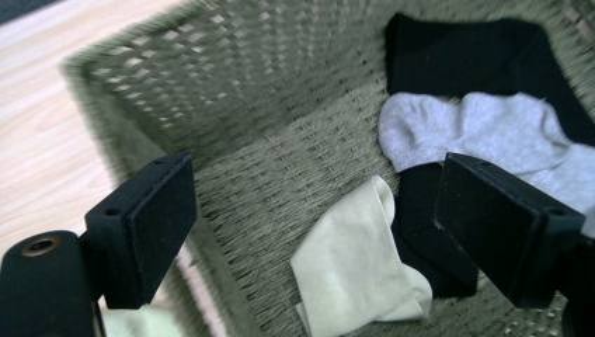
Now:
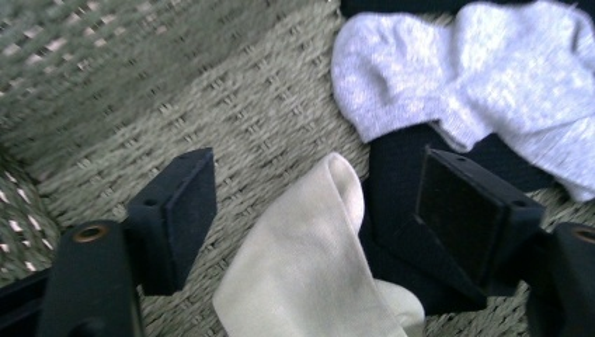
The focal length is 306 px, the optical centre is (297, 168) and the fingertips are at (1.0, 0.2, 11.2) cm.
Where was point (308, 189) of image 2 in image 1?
[360, 195]
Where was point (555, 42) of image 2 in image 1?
[525, 121]
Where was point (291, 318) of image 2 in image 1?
[340, 281]
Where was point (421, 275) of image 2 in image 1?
[431, 266]
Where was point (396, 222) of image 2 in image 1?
[415, 226]
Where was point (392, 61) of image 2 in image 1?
[418, 123]
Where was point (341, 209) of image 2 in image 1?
[381, 209]
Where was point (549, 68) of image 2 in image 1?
[520, 136]
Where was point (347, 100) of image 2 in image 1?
[387, 144]
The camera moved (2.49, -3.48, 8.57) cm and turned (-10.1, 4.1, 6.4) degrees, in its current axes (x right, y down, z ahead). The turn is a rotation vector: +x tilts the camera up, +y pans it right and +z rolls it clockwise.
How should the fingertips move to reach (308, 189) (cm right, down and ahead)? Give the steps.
In image 1: (360, 195)
Lens distortion: small
Corrected for the turn = (360, 195) rotated by (10.1, -4.1, -6.4) degrees = (337, 135)
Shift in y = 135 - 189 = -54 px
Pixels from centre = 135 - 168 = -33 px
Depth = (focal length · move down - pixels from centre · move ahead) / shift = (306 · (-3.48) - (-33) · 8.57) / (-54) = (-1064.88 - (-282.81)) / (-54) = -782.07 / (-54) = 14.5 cm
Right of the camera = (x - centre x) · depth / focal length = (308 - 297) · 14.5 / 306 = 0.5 cm
Down from the camera = (y - centre y) · depth / focal length = (189 - 168) · 14.5 / 306 = 1.0 cm
Offset = (right, down, depth) - fingertips = (0.5, 1.0, 14.5) - (1.0, 0.2, 11.2) = (-0.5, 0.8, 3.3) cm
Between the fingers? no
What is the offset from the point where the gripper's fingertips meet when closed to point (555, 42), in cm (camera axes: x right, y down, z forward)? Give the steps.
In image 1: (525, 121)
Lens distortion: small
Corrected for the turn = (525, 121) rotated by (10.1, -4.1, -6.4) degrees = (493, 43)
Shift in x = 493 - 555 = -62 px
Pixels from centre = 493 - 297 = 196 px
Depth = (focal length · move right - pixels from centre · move ahead) / shift = (306 · 2.49 - 196 · 8.57) / (-62) = (761.94 - 1679.72) / (-62) = -917.78 / (-62) = 14.8 cm
Right of the camera ≈ 12.6 cm
Down from the camera ≈ -6.2 cm
Offset = (right, down, depth) - fingertips = (12.6, -6.2, 14.8) - (1.0, 0.2, 11.2) = (11.6, -6.4, 3.6) cm
Between the fingers? no
